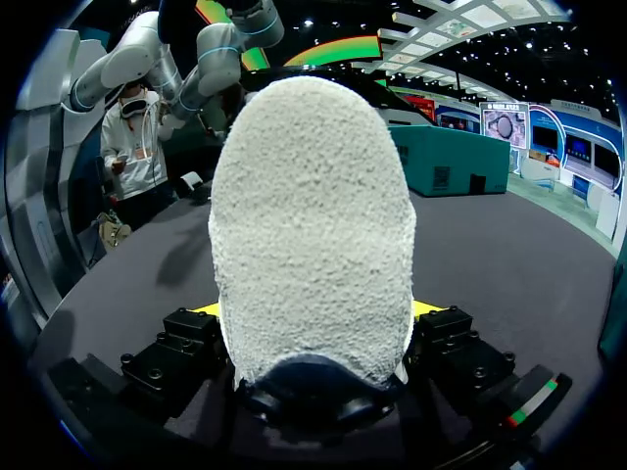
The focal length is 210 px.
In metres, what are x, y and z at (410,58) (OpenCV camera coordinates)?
(3.027, -5.454, 4.614)

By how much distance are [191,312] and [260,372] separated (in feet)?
0.140

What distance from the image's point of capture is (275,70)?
1.995 metres

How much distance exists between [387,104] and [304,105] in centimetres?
284.7

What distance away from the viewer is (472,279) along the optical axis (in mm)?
146

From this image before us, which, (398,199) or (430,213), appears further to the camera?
(430,213)

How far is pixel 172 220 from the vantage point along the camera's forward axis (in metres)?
0.362

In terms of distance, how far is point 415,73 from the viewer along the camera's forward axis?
486.8cm

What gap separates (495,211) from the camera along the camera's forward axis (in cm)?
27.9

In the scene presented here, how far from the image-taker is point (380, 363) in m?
0.054

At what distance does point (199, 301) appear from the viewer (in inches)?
5.99

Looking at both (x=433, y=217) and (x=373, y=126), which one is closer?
(x=373, y=126)

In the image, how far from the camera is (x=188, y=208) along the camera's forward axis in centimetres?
43.3

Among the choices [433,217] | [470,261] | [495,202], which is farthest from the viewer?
[495,202]

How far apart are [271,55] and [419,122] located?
453.6cm

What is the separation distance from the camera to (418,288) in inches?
5.97

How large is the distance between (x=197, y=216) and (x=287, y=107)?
15.11 inches

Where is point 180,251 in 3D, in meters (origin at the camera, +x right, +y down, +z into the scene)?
(-0.187, 0.035, 0.238)

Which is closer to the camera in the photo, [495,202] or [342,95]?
[342,95]

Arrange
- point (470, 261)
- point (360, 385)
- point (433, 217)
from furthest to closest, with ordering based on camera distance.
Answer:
point (433, 217)
point (470, 261)
point (360, 385)

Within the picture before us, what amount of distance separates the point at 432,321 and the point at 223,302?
76 mm

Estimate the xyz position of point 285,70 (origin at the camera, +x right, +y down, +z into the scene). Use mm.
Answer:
(-397, -1897, 1997)

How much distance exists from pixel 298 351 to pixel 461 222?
11.77 inches
